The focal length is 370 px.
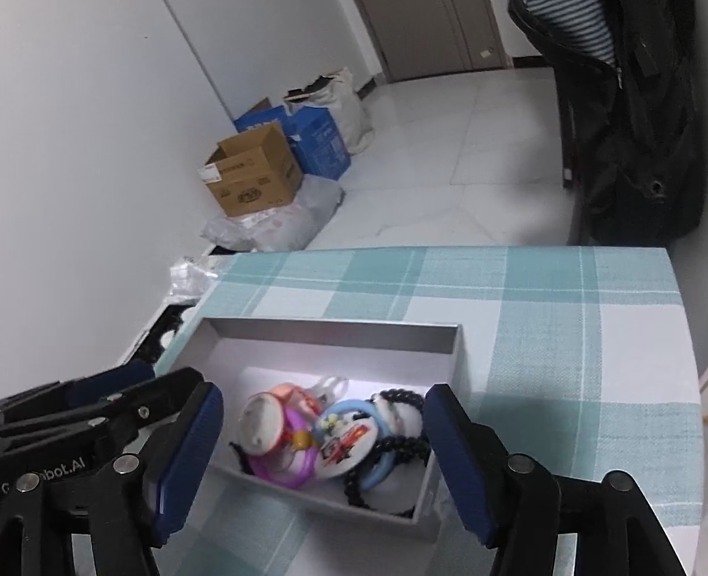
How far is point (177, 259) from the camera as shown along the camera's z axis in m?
1.096

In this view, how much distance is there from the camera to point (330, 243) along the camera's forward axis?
112.3 cm

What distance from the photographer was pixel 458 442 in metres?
0.085

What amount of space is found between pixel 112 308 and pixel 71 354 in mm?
188

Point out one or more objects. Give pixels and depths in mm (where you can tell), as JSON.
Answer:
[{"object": "blue ring", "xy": [383, 466]}, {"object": "black bead bracelet", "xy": [404, 441]}, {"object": "flag badge", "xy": [344, 445], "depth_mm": 183}]

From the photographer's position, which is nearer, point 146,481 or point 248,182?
point 146,481

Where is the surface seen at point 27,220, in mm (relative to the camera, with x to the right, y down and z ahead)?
(-829, -179, 653)

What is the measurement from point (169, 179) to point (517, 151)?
1.184m

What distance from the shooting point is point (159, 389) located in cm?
13.7

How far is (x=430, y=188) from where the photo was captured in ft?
3.806

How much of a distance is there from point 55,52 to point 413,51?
207.0 cm

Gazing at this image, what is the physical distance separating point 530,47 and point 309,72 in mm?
1353

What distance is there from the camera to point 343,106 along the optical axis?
1.401 metres

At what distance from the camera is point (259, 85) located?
1.353 m

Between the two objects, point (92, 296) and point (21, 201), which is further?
point (92, 296)

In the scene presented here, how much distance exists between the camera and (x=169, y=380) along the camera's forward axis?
5.67 inches

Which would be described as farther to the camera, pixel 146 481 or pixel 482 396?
pixel 482 396

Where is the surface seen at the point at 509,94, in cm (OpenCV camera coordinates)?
(79.4, -95.8, 154.6)
